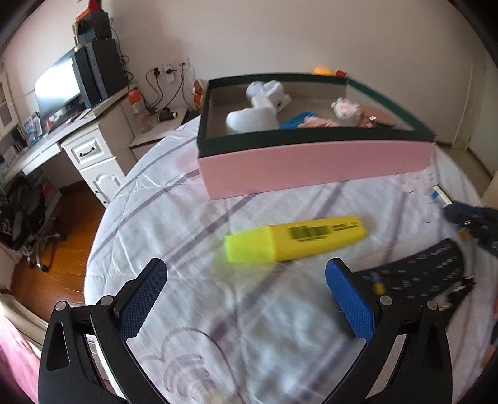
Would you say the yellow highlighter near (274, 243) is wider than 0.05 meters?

No.

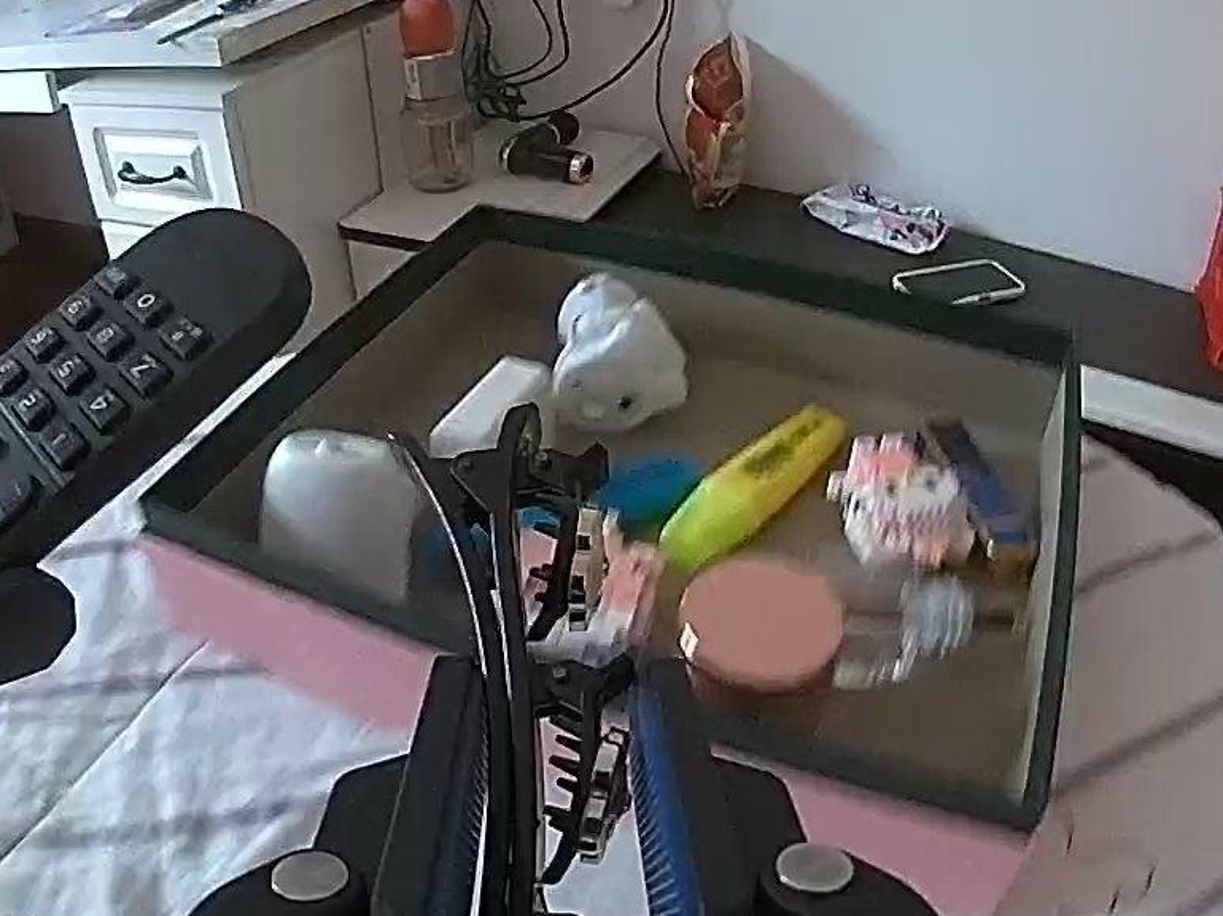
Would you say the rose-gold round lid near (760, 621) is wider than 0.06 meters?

No.

